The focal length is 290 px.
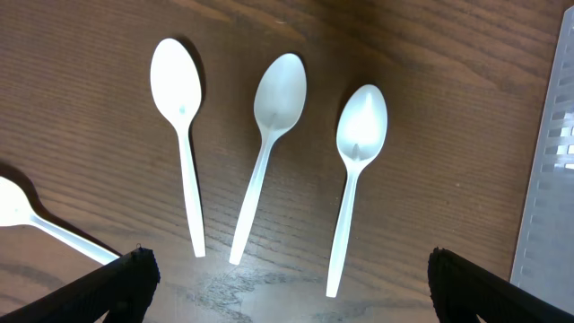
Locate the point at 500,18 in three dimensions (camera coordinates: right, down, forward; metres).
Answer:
(0.173, -0.117, 0.235)

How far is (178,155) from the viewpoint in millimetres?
232

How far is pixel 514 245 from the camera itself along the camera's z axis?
0.777 feet

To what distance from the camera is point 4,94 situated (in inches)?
9.01

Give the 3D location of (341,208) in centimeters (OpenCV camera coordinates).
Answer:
(4.2, 3.7, 23.4)

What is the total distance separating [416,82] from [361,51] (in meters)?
0.05

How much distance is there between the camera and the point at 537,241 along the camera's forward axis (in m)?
0.23

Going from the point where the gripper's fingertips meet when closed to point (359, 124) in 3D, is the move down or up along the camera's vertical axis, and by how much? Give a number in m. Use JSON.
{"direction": "up", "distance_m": 0.063}

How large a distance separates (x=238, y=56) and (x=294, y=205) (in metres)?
0.13

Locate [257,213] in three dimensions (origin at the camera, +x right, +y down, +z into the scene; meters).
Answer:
(-0.025, 0.041, 0.233)

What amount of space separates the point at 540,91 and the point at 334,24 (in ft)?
0.58

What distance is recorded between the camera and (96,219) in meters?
0.23

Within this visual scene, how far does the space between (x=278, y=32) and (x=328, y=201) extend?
0.461 feet

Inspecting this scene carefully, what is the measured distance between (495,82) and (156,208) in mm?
293

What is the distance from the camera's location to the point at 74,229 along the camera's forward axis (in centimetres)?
23.1

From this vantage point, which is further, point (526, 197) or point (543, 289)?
point (526, 197)

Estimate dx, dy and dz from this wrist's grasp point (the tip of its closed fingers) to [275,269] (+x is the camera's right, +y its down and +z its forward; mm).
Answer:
(-10, 53, 139)

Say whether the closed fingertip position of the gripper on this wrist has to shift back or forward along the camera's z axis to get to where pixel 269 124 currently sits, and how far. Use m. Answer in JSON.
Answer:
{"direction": "forward", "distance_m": 0.130}

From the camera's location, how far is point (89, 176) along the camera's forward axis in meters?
0.23

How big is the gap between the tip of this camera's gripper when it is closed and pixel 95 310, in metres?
0.05

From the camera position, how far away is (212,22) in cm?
23.1

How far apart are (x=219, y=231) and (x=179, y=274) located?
47 mm

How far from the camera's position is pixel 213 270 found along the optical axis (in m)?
0.23
